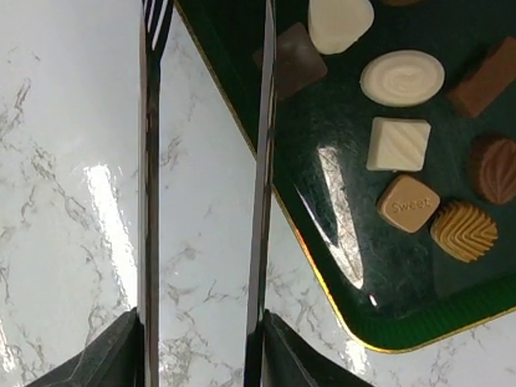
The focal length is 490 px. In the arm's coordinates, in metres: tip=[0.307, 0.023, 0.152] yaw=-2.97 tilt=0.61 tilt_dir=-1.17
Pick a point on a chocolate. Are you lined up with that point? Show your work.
Chocolate: pixel (510, 56)
Spot straight below the gripper: (238, 227)
Offset right in the image ≈ 0.124 m
Offset up in the image ≈ 0.088 m
Image right, in the arm's axes = (cos(yaw), sin(yaw)) = (cos(-2.97), sin(-2.97)) = (-0.985, -0.171)
Image up, in the arm's axes = (-sin(yaw), cos(yaw)) = (0.171, -0.985)
Move = offset right * image right + offset up * image up = 0.124 * (-0.985, -0.171) + 0.088 * (0.171, -0.985) = (-0.107, -0.108) m
Target = tip + move = (0.307, 0.023) + (-0.107, -0.108) = (0.200, -0.085) m
Distance to move = sqrt((-0.107)^2 + (-0.108)^2) = 0.152 m
Lined up (within 0.02 m)? 0.152 >= 0.02, so no
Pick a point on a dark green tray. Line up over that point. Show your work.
Dark green tray: pixel (397, 291)
Spot straight below the gripper: (238, 227)
Offset right in the image ≈ 0.092 m
Offset up in the image ≈ -0.034 m
Image right, in the arm's axes = (cos(yaw), sin(yaw)) = (cos(-2.97), sin(-2.97)) = (-0.985, -0.171)
Image up, in the arm's axes = (-sin(yaw), cos(yaw)) = (0.171, -0.985)
Move = offset right * image right + offset up * image up = 0.092 * (-0.985, -0.171) + (-0.034) * (0.171, -0.985) = (-0.096, 0.018) m
Target = tip + move = (0.307, 0.023) + (-0.096, 0.018) = (0.211, 0.041) m
Distance to move = sqrt((-0.096)^2 + 0.018^2) = 0.098 m
Lined up already (within 0.02 m)? 0.098 >= 0.02, so no
